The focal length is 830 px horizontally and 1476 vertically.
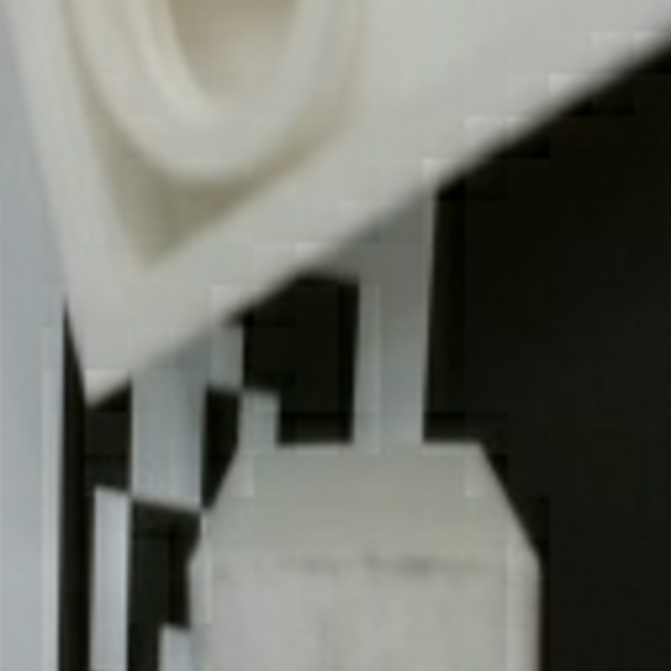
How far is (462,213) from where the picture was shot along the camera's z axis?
127 mm

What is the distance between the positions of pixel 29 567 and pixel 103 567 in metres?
0.013

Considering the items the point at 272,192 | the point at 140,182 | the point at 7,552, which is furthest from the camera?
the point at 7,552

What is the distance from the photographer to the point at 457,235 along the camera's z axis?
128 mm

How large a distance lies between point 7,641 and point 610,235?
105mm

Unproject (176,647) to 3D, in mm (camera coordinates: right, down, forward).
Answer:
(-27, 29, 137)

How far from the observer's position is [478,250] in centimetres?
12.7

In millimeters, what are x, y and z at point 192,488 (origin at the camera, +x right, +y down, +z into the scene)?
(-23, 14, 135)

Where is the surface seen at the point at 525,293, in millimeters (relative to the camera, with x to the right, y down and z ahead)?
(29, -4, 127)

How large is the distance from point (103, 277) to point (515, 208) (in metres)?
0.061

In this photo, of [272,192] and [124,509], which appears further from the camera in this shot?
[124,509]

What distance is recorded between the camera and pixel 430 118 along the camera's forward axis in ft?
0.321

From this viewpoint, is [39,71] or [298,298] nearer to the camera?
[39,71]

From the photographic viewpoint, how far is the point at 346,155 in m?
0.098

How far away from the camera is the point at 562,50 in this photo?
9.6 centimetres

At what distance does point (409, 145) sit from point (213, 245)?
0.024 metres

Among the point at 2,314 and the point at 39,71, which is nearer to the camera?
the point at 39,71

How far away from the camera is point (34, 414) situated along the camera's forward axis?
0.453ft

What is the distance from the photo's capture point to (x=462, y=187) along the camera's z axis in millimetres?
127

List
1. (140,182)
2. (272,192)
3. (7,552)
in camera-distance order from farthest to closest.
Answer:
1. (7,552)
2. (140,182)
3. (272,192)

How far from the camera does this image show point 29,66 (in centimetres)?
10.4

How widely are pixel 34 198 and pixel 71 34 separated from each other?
34 mm
